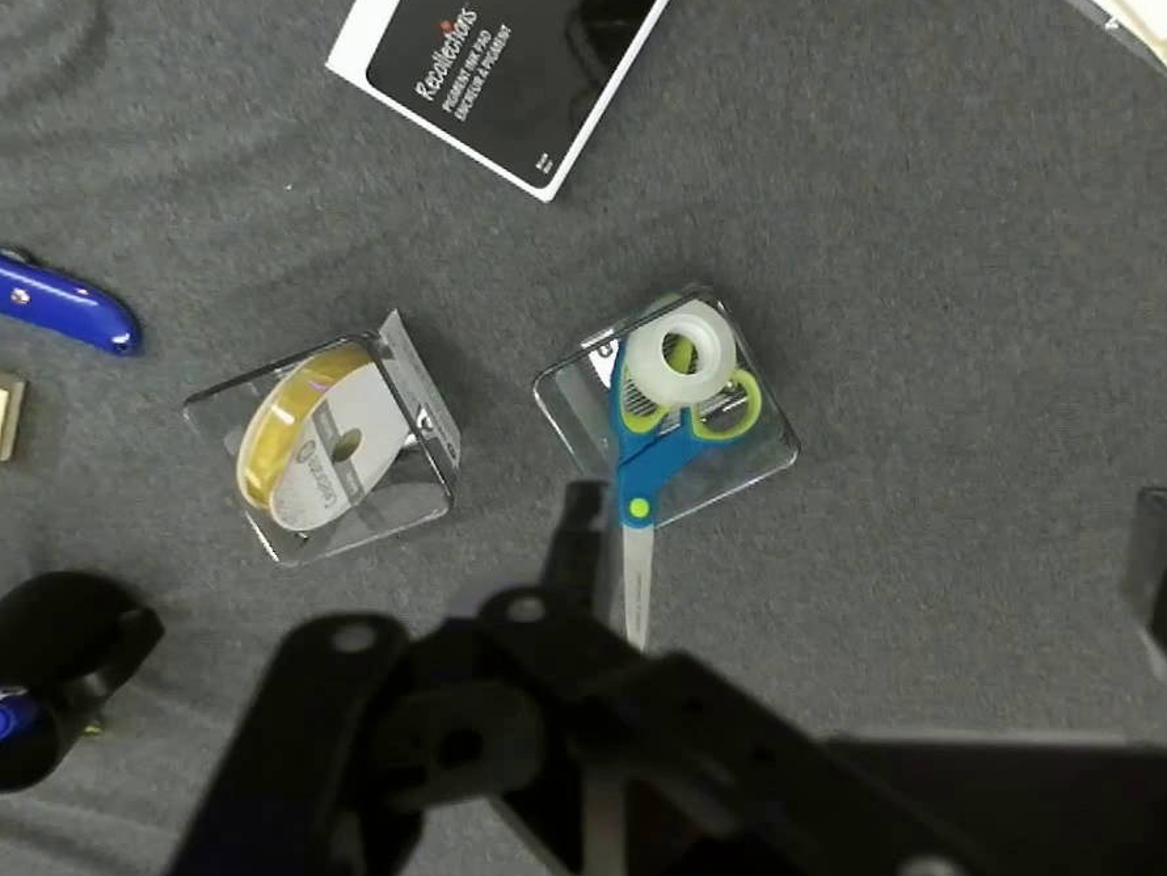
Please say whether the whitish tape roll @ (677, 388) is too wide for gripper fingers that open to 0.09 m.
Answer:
No
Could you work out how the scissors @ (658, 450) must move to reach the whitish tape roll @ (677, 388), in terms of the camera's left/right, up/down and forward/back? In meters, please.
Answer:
right by 0.009, then up by 0.031, then back by 0.004
